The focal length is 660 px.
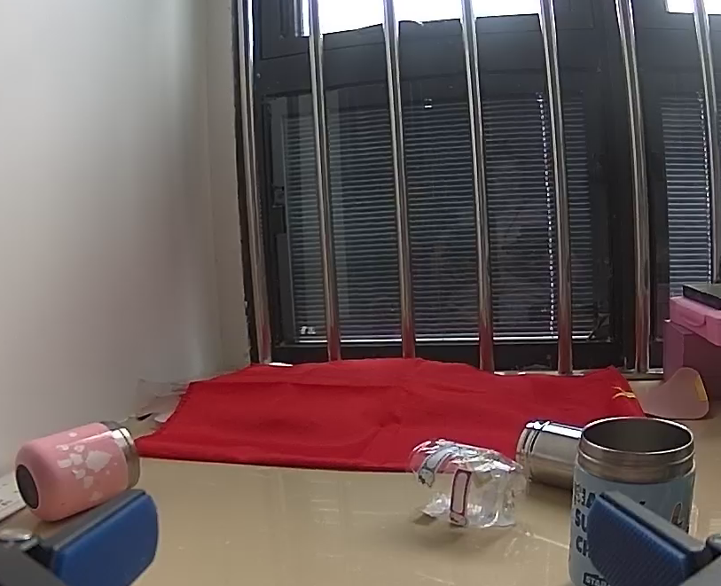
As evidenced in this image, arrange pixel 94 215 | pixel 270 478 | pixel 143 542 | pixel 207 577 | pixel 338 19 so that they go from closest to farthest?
pixel 143 542 → pixel 207 577 → pixel 270 478 → pixel 94 215 → pixel 338 19

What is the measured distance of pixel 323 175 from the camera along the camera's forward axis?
1.09m

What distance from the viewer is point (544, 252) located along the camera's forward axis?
1076 mm

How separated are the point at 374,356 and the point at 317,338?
0.447ft

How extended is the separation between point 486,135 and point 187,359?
2.127ft

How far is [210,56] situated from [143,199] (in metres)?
0.37

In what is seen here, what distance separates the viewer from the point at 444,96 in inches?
42.40

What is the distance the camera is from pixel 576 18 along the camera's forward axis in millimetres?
1005

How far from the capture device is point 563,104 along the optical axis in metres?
1.02

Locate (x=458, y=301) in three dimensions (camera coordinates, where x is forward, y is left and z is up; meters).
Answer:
(1.105, -0.164, -0.014)

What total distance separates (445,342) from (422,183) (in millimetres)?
272

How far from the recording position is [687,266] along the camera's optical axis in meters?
1.02

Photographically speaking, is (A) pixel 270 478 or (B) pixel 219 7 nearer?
(A) pixel 270 478

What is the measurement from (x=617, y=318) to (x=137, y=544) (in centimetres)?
105.9

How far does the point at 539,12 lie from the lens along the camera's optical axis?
98.6 centimetres

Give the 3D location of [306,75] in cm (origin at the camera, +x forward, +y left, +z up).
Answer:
(117.0, 10.0, 40.1)

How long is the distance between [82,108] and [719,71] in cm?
99.9

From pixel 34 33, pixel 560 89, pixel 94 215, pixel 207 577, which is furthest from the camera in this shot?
pixel 560 89

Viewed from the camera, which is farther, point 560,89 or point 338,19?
point 338,19

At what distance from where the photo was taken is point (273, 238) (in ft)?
3.91

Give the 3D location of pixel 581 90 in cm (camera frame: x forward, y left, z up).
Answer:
(102.2, -36.3, 34.1)

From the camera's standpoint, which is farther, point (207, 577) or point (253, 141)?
point (253, 141)

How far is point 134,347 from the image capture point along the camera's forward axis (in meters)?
0.99
